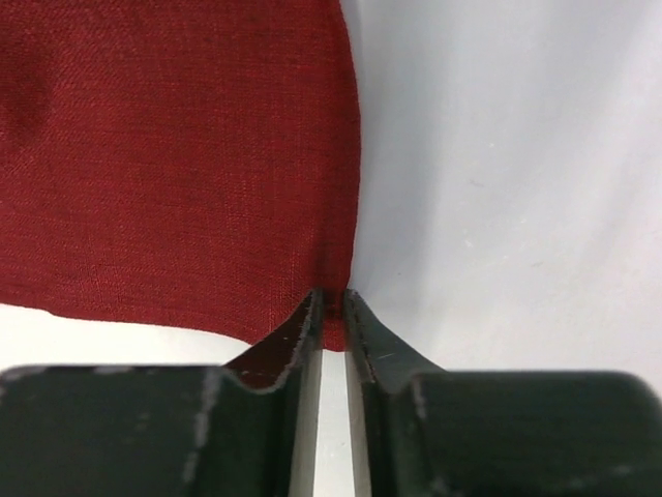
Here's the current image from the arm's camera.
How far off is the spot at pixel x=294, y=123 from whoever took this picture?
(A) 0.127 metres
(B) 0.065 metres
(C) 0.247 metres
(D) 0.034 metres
(A)
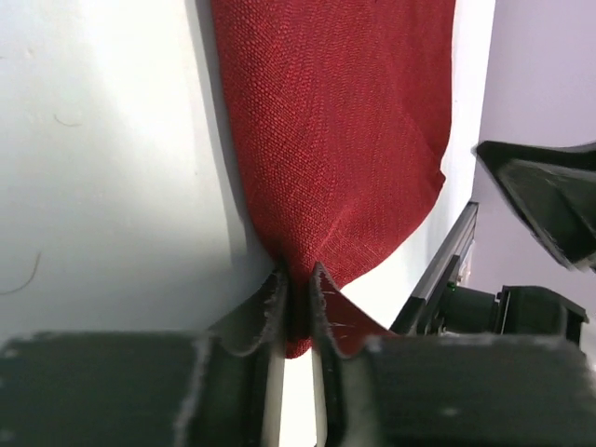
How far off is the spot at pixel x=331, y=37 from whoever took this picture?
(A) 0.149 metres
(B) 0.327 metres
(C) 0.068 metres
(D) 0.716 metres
(A)
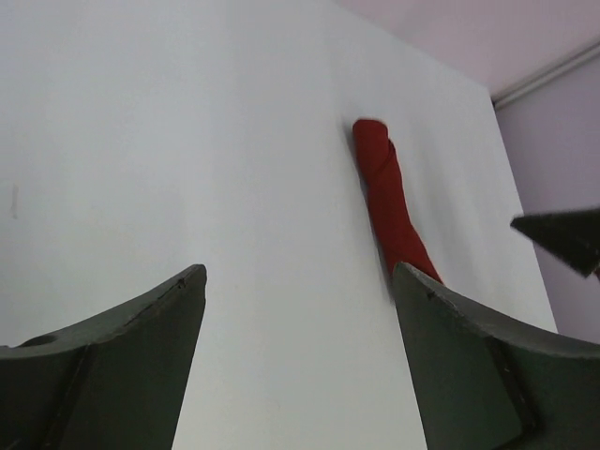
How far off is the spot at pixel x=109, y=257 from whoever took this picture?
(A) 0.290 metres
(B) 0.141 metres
(A)
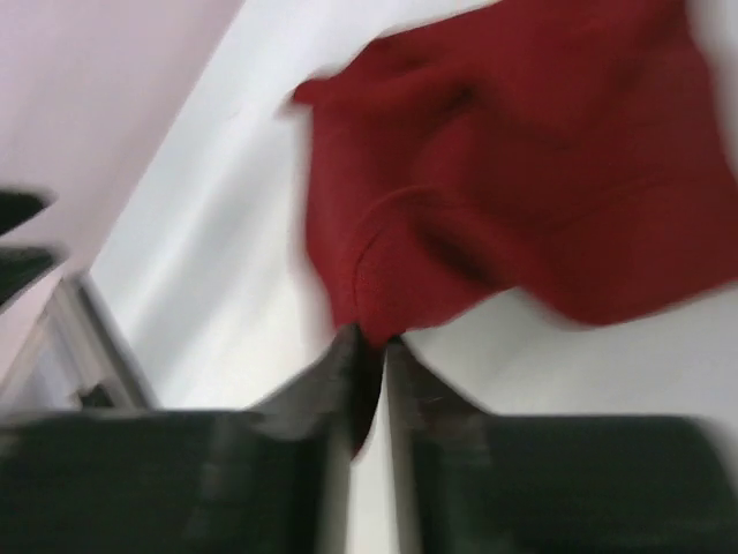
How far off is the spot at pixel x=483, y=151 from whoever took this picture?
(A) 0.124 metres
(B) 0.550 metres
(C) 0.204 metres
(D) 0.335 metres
(D)
